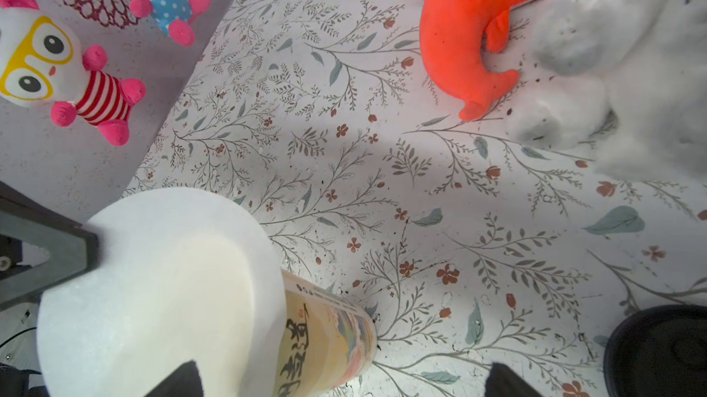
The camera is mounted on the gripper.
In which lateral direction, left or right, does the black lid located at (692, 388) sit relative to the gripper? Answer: My answer: right.
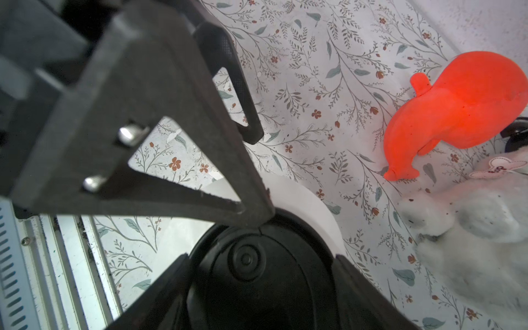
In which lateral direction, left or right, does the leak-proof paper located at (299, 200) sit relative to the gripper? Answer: My answer: right.
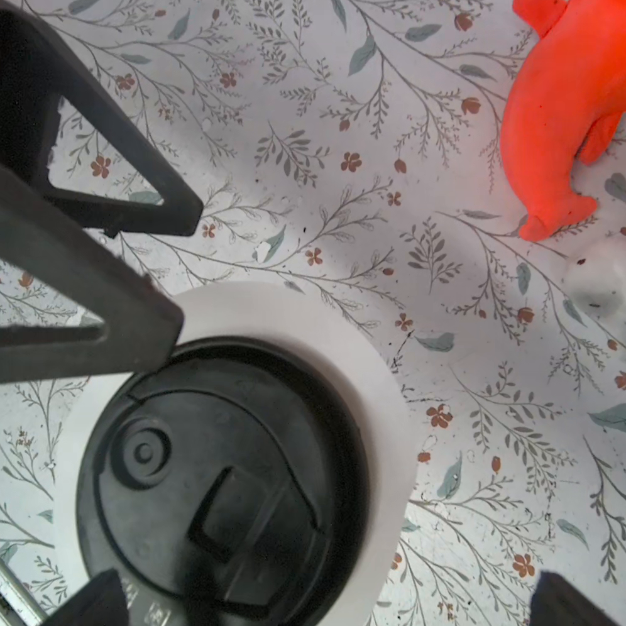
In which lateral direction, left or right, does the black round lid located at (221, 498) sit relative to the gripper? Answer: My answer: left.
